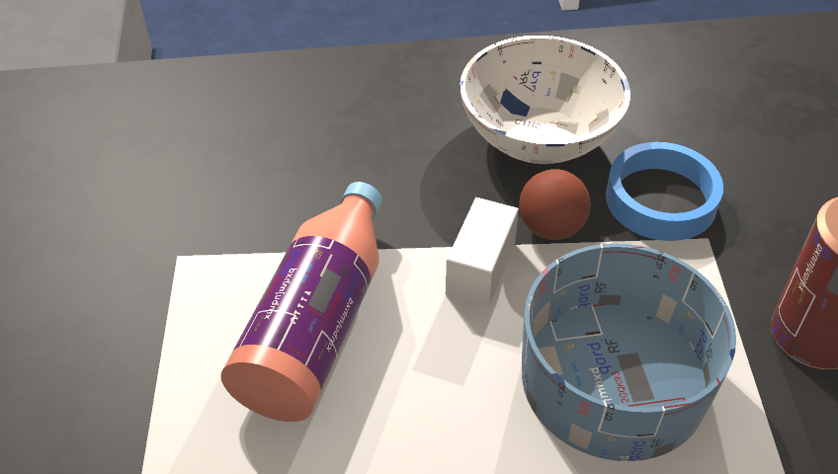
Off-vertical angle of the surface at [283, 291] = 71°
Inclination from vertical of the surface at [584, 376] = 90°
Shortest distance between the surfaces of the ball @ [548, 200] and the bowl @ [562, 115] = 1.7 cm
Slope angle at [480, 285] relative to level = 90°
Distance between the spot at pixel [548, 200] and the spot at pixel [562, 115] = 16.2 cm
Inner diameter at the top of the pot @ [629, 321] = 13.4 cm
